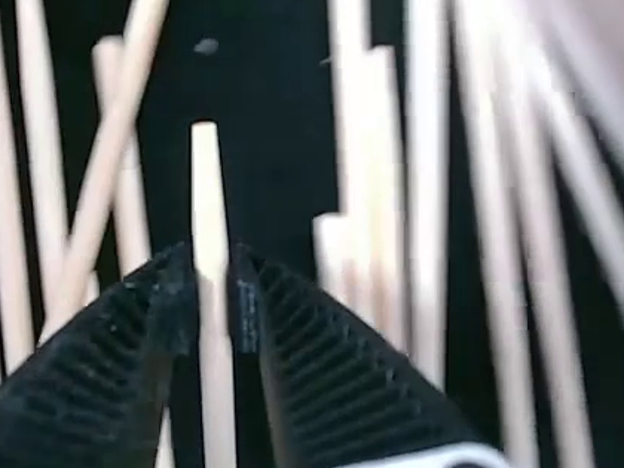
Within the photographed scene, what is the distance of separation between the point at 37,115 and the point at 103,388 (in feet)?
0.217

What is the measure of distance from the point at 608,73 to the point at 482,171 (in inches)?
1.27

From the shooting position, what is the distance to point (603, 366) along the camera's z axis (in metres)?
0.158

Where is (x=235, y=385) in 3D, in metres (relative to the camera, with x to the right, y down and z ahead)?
(-0.017, 0.033, 0.149)

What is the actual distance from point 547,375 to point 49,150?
11.7cm

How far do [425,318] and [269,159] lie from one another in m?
0.048

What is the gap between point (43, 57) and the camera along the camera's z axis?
131mm

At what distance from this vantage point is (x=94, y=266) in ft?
0.464

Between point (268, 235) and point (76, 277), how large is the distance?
0.136 ft

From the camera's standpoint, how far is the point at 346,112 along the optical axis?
14.0cm

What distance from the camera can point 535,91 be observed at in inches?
5.63

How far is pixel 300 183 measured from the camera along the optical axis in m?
0.142

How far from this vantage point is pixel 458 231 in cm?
14.8

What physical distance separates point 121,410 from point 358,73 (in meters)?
0.082

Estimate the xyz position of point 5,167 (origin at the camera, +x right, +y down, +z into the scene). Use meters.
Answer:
(-0.063, -0.014, 0.134)

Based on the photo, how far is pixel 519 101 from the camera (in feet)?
0.469

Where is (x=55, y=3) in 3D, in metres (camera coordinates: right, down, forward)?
(-0.051, -0.046, 0.129)

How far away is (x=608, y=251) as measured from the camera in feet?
0.498
